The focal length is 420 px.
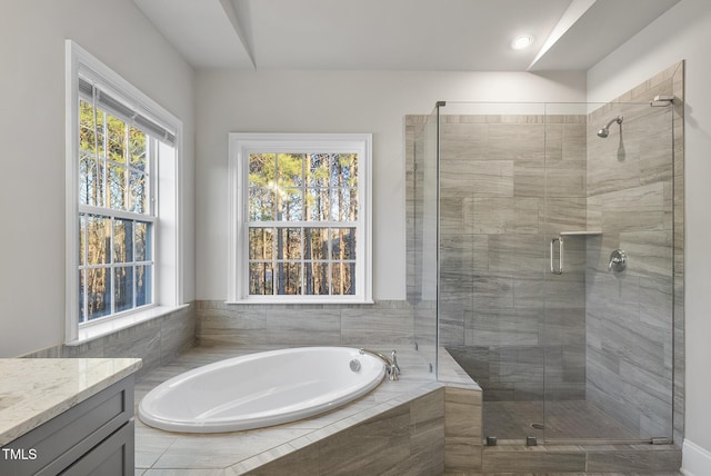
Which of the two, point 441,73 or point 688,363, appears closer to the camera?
point 688,363

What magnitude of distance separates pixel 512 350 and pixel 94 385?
2.34 m

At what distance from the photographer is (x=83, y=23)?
6.24 feet

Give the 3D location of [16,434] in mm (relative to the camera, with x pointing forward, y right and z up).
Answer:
(782, -630, -364)

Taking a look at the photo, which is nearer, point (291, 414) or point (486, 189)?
point (291, 414)

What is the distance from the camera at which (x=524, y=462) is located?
7.25ft

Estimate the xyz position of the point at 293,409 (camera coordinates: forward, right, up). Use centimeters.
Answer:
(186, -27, -76)

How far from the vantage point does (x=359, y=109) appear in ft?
10.5

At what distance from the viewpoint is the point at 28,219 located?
158cm

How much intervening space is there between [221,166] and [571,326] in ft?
8.68

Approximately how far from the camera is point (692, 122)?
2178 millimetres

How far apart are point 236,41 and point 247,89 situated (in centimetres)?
47

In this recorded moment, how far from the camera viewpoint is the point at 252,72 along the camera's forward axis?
3205 mm

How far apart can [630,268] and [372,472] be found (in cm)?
181

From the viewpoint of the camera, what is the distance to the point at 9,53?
1.49 metres

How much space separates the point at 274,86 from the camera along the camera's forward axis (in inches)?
126

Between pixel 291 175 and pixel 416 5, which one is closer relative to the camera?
pixel 416 5

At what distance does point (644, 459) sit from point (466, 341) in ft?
3.57

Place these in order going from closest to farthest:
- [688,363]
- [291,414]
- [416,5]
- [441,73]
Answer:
1. [291,414]
2. [688,363]
3. [416,5]
4. [441,73]

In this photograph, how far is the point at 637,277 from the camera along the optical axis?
2.39 meters

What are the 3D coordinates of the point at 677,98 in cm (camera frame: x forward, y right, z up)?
(226, 172, 75)

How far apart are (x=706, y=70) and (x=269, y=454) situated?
8.75 ft

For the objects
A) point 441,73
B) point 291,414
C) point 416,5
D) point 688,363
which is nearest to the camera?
point 291,414
